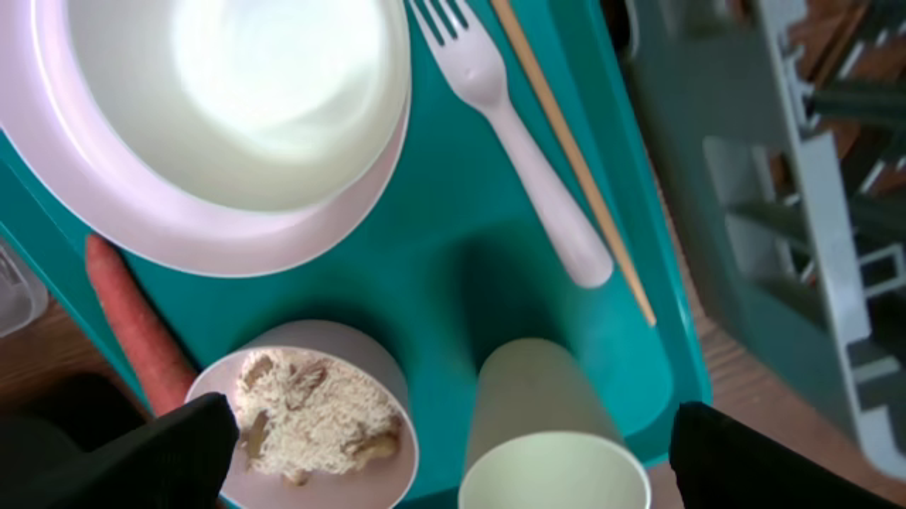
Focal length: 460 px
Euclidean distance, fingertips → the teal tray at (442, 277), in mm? 150
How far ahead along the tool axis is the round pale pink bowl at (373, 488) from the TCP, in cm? 10.1
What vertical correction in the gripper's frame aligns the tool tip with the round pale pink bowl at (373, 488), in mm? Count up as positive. -157
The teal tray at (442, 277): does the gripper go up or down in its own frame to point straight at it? down
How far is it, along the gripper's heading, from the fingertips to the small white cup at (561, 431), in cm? 5.5
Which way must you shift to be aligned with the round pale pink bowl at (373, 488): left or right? left
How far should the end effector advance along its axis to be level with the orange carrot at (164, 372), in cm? 12.4
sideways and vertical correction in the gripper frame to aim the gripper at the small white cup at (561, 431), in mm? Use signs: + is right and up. (41, -63)
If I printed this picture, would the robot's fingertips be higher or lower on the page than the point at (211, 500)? higher
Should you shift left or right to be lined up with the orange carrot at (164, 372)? left
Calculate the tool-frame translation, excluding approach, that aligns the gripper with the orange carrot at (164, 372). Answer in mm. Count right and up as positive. (-157, -94)
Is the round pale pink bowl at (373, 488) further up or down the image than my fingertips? down
